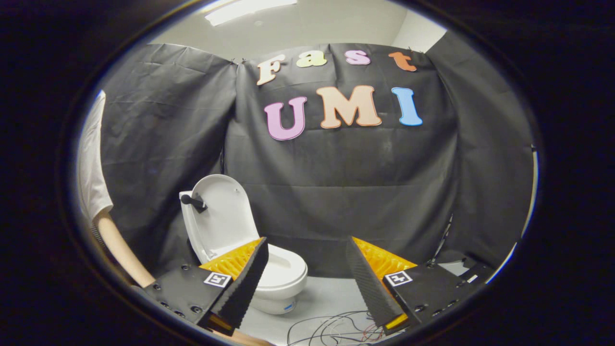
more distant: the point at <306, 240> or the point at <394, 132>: the point at <306, 240>
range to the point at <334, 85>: 0.779 m
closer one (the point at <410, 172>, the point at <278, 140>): the point at <410, 172>
